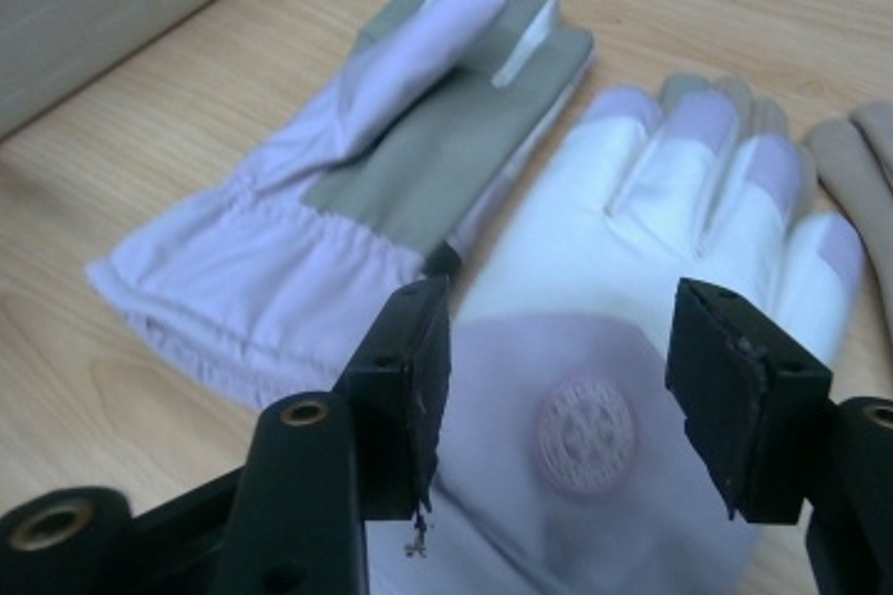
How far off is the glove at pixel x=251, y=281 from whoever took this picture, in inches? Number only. 6.8
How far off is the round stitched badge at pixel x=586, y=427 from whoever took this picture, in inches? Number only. 5.5
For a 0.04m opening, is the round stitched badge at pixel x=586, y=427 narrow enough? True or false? True.
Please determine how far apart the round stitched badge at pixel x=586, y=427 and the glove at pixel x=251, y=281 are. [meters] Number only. 0.114
